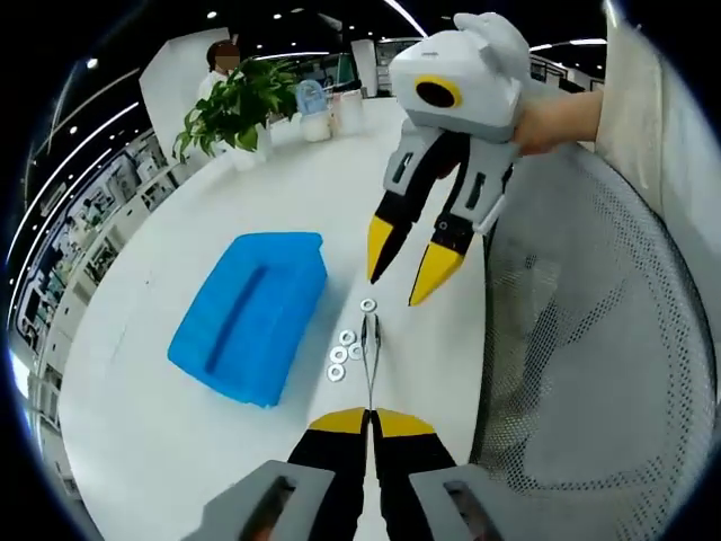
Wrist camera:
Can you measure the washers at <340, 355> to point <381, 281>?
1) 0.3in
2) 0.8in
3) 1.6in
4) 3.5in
4
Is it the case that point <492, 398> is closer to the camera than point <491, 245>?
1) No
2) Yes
2
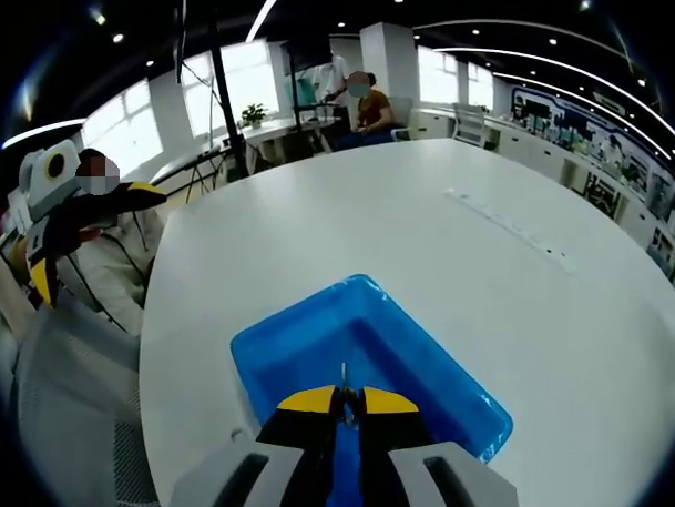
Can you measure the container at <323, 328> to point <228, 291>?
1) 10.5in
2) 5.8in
2
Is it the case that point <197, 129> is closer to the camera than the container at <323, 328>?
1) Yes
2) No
2
